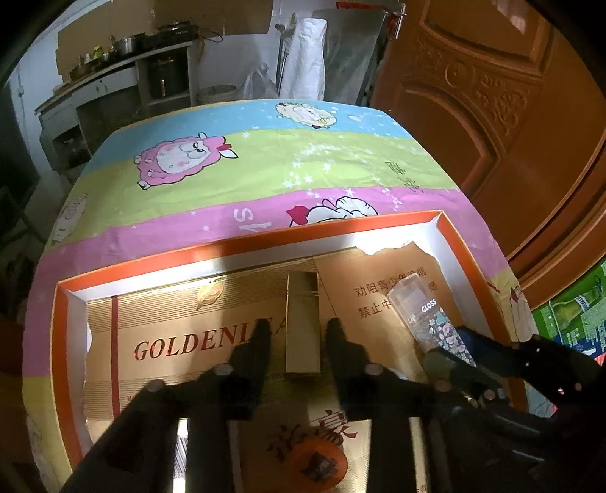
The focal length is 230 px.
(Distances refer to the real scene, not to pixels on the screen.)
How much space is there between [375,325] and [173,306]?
129 millimetres

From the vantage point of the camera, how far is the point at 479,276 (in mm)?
138

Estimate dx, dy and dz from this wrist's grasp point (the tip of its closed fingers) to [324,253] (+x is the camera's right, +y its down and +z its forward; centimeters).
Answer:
(1.7, -4.3, 3.2)

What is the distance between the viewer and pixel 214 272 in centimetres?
14.1

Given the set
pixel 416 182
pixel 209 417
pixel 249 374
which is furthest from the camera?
pixel 416 182

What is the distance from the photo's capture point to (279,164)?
219 millimetres

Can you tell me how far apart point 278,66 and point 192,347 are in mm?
1906

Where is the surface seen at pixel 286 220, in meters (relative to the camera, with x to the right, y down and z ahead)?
(-0.011, -0.035, 0.180)

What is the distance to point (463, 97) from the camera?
379mm

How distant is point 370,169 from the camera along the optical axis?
0.782ft

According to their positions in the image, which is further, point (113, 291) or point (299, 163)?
point (299, 163)

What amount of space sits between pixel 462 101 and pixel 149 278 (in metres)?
0.739

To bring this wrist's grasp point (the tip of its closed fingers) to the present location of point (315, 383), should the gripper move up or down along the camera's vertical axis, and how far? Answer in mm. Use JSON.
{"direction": "down", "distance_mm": 30}

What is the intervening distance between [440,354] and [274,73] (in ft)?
6.329

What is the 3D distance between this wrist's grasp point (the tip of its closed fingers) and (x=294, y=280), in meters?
0.026

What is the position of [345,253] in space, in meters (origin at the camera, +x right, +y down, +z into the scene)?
(0.033, -0.008, 0.166)

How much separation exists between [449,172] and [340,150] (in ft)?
1.584

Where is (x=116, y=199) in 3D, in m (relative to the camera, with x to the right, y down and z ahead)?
(-0.190, -0.068, 0.177)

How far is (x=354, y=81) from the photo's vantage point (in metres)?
0.951

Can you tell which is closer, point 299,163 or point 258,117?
point 299,163

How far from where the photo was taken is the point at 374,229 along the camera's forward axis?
0.158 m

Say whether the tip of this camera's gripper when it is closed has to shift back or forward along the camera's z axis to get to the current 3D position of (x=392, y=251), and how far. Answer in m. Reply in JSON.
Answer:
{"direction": "forward", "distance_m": 0.042}

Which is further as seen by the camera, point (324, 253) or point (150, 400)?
point (324, 253)

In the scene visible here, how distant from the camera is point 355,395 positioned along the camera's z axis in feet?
0.259

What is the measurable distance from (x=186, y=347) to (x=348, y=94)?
1421 millimetres

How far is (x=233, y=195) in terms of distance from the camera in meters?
0.190

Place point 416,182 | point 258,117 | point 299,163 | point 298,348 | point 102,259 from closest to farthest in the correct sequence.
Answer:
point 298,348 < point 102,259 < point 299,163 < point 416,182 < point 258,117
